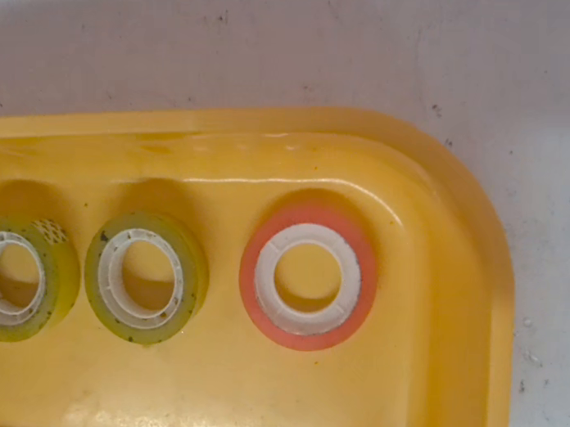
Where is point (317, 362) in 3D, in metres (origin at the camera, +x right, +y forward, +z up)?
(0.012, 0.221, -0.058)

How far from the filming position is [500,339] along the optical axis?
0.492 feet

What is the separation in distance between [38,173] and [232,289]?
9.2cm

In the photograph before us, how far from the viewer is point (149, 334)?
0.678 ft

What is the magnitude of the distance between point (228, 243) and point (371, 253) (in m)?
0.06

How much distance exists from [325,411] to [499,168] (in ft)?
0.36

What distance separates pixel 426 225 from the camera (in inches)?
8.05

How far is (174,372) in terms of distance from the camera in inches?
8.88

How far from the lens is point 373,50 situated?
0.21 meters

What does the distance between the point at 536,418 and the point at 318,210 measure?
11.4 cm

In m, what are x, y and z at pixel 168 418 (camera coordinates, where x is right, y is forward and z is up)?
(-0.051, 0.227, -0.083)

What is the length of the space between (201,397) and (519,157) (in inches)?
5.94

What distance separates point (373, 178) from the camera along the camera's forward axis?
0.692ft

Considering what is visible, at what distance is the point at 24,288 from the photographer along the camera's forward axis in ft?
0.74

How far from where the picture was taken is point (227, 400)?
0.22m

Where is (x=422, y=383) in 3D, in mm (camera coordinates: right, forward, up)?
(52, 213, -62)

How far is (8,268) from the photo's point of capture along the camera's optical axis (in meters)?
0.23

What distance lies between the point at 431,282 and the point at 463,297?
0.03 metres
